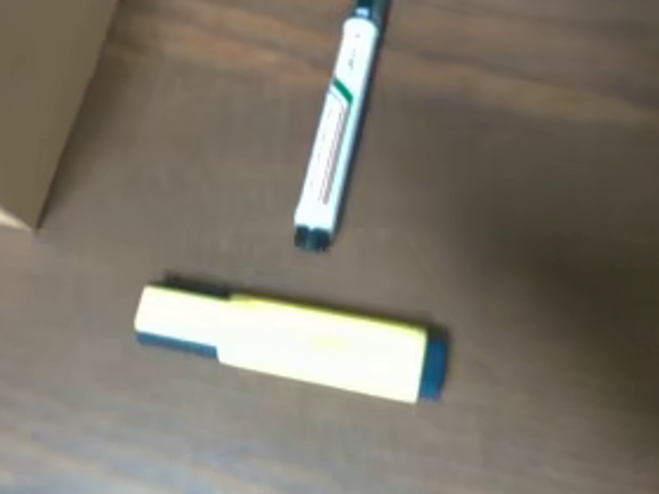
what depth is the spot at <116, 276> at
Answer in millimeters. Looking through the camera, the spot at <116, 276> is about 310 mm away.
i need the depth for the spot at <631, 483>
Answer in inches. The spot at <631, 483> lies at roughly 10.8 in from the camera.
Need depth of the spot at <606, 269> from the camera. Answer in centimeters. The range from the camera to the spot at <606, 269> is 29.5 cm.
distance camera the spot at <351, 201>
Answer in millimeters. The camera sees the spot at <351, 201> at a depth of 311 mm.
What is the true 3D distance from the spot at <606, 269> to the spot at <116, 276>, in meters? The straight-line distance between the spot at <606, 269> and the spot at <116, 276> is 0.193 m.
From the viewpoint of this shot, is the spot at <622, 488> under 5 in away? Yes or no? No
